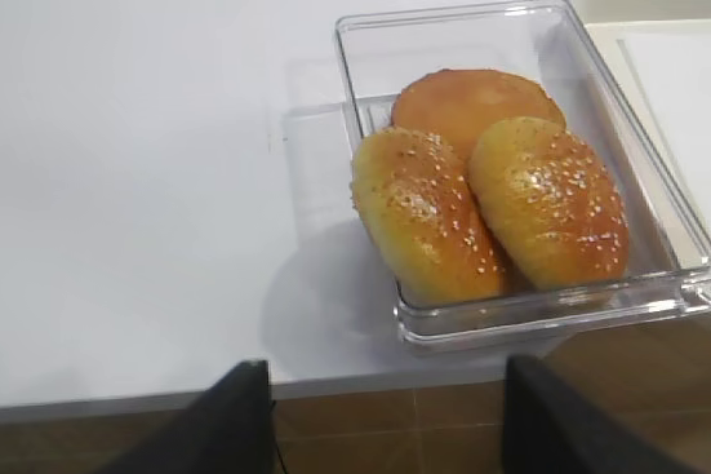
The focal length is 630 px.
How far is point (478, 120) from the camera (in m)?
0.343
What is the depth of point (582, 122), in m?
0.376
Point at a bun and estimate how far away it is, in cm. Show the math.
Location: (545, 190)
Endpoints: (513, 119), (584, 282)
Apparent size = sqrt((584 - 513)^2 + (282 - 119)^2) = 178 px
Physical size ≈ 7.9 cm
Distance from the camera = focal length * physical size / apparent size = 630 * 7.9 / 178 = 28.0 cm
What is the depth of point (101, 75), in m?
0.393
